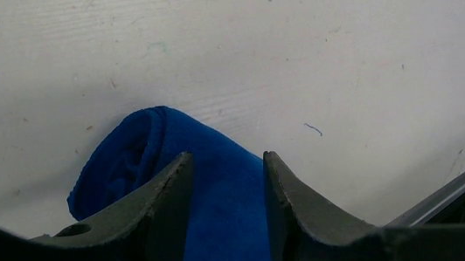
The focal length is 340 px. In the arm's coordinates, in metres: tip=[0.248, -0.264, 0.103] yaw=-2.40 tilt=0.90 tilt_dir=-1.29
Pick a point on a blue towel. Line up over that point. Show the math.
Blue towel: pixel (227, 241)
Spot straight below the gripper: (189, 139)
Gap right in the image ≈ 0.019 m
Gap up in the image ≈ -0.058 m
Image right, in the arm's axes = (cos(yaw), sin(yaw)) = (cos(-2.40), sin(-2.40)) = (-0.737, -0.675)
Image up, in the arm's axes = (-sin(yaw), cos(yaw)) = (0.675, -0.737)
Move = gap right × image right + gap up × image up = 0.019 × (-0.737, -0.675) + (-0.058) × (0.675, -0.737) = (-0.053, 0.030) m
Target = tip + move = (0.248, -0.264) + (-0.053, 0.030) = (0.195, -0.234) m
Distance to move = √((-0.053)² + 0.030²) = 0.061 m
Lined up already (within 0.02 m)? 0.061 ≥ 0.02, so no
